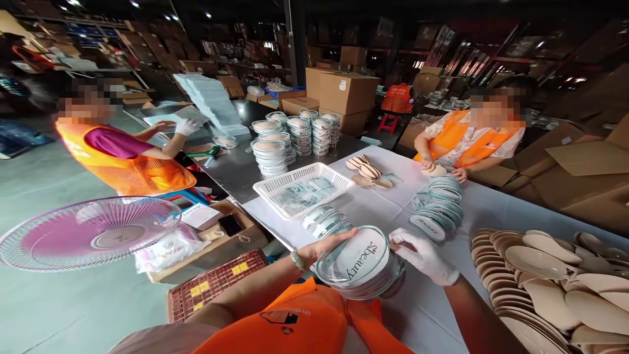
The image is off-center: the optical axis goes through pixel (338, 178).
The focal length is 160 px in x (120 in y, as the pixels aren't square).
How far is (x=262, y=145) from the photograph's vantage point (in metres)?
0.832

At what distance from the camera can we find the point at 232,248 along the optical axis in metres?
1.104

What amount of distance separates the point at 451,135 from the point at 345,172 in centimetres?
72.0

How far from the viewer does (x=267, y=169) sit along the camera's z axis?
0.917 m

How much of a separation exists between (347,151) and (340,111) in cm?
122.5

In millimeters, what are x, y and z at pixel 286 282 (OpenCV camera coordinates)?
(-104, 279, 315)

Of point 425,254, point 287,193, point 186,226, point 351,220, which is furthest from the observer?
point 186,226

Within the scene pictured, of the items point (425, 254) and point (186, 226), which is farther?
point (186, 226)

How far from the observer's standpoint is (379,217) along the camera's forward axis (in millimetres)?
761

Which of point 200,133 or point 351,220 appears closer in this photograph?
point 351,220

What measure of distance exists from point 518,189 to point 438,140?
1.915 metres

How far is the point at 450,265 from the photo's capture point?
10.70 inches

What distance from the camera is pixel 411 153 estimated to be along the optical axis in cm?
245.5

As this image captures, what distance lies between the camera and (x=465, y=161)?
1.017 m

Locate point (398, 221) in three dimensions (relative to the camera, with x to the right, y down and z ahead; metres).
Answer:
(0.294, 0.275, 0.758)

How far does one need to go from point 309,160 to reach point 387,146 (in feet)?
6.739

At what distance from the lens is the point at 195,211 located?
0.994 meters

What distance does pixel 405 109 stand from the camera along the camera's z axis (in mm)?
2646

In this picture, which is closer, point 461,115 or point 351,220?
point 351,220

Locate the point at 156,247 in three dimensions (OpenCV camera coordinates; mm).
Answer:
(-901, 456, 773)

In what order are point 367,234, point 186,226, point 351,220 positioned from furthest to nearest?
point 186,226 → point 351,220 → point 367,234

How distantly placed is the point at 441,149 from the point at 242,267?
57.45 inches

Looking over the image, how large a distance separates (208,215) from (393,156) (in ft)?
4.672
